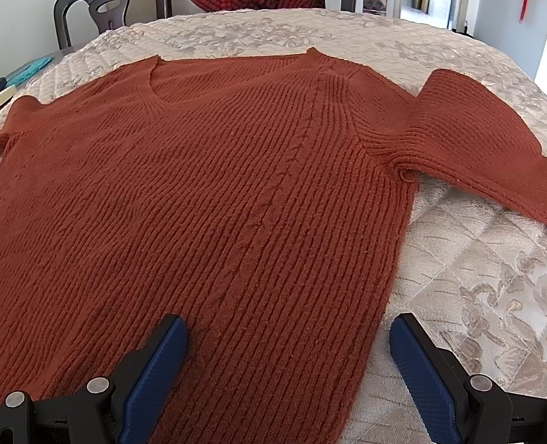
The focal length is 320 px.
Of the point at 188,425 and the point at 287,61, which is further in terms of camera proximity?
the point at 287,61

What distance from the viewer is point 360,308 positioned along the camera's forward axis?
119 mm

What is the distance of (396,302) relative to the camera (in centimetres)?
12.6

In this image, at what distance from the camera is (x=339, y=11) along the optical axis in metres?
0.50

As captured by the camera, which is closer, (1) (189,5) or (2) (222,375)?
(2) (222,375)

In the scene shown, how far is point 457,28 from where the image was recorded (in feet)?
7.64

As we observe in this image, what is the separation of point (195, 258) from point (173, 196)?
0.146ft

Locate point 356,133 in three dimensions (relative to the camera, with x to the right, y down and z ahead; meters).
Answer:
(0.051, -0.055, 0.187)

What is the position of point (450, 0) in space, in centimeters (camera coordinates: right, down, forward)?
(181.8, -238.0, 237.3)

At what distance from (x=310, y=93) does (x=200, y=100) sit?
8.8 centimetres

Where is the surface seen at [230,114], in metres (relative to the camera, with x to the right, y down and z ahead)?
(-0.031, -0.077, 0.217)

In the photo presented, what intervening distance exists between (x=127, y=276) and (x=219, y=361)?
0.196 ft

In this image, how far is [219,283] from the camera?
5.08 inches

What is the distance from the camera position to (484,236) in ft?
0.47

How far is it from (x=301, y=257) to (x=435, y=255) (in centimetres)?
6.7

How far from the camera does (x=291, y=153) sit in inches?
7.17

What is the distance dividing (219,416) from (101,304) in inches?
2.81

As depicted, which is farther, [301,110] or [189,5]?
[189,5]

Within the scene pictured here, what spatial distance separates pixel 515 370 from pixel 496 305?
0.03 metres

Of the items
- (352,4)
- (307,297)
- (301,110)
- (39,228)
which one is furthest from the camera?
(352,4)

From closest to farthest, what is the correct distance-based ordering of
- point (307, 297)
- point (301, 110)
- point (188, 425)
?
point (188, 425) < point (307, 297) < point (301, 110)

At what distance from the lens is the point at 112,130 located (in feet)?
0.76

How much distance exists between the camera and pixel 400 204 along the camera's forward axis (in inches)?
5.97
